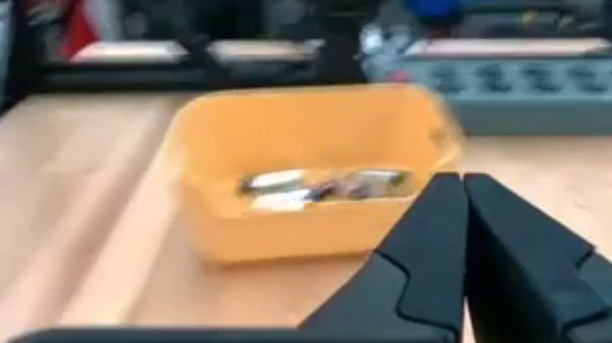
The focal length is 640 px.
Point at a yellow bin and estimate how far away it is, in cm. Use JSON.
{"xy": [310, 221], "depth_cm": 43.6}
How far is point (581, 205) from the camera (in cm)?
52.3
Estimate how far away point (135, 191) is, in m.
0.526
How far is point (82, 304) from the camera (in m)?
0.402
